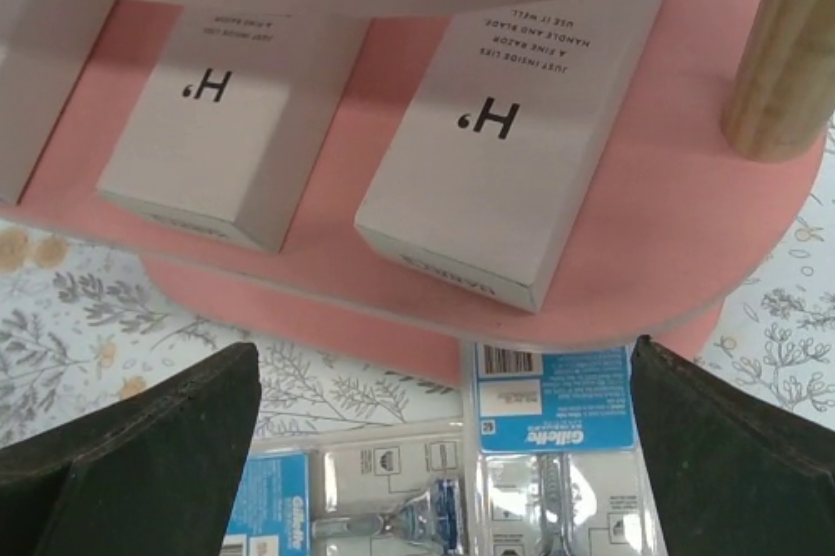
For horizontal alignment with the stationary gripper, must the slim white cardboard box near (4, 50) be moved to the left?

No

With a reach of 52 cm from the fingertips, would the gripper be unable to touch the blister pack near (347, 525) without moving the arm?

No

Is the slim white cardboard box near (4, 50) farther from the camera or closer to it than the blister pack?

closer

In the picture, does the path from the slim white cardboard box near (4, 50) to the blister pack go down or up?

down

